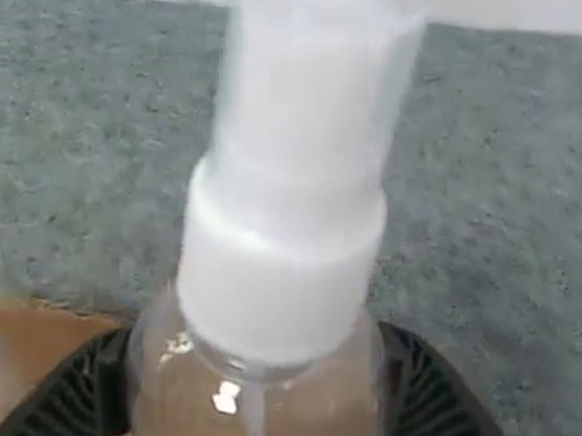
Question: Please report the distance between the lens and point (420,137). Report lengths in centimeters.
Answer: around 34.2 centimeters

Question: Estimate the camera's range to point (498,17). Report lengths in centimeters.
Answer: around 38.9 centimeters

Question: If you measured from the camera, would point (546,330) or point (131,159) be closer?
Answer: point (546,330)

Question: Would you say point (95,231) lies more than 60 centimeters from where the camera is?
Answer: no

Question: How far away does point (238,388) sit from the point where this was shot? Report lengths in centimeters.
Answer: around 11.1 centimeters

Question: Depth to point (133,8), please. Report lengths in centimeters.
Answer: around 37.5 centimeters

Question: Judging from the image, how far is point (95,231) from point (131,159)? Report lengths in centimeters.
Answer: around 4.3 centimeters

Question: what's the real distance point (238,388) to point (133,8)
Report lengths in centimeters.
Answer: around 30.8 centimeters

